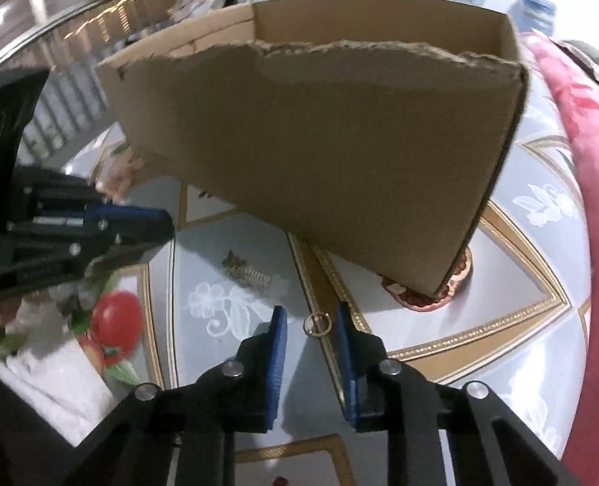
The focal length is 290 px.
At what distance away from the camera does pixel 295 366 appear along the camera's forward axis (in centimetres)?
12.4

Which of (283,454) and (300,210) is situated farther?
(300,210)

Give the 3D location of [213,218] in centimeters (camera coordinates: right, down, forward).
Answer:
(-5.9, -1.6, 19.0)

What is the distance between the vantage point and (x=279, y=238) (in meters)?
0.172

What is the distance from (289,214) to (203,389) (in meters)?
0.105

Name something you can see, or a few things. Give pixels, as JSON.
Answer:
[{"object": "small gold ring", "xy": [319, 323]}]

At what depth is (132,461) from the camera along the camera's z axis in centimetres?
4.2

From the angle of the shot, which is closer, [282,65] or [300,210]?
[282,65]

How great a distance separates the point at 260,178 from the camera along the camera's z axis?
144 mm

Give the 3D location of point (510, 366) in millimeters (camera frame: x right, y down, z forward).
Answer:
(99, 58, 100)

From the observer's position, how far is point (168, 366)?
13.0cm

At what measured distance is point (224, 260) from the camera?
16.7cm

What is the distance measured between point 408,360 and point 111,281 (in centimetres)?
18.9

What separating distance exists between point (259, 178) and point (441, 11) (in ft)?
0.748

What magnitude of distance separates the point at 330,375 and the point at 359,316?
3.2cm

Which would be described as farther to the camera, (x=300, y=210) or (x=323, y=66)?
(x=300, y=210)

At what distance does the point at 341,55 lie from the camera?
0.223ft

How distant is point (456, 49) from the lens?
0.628 feet
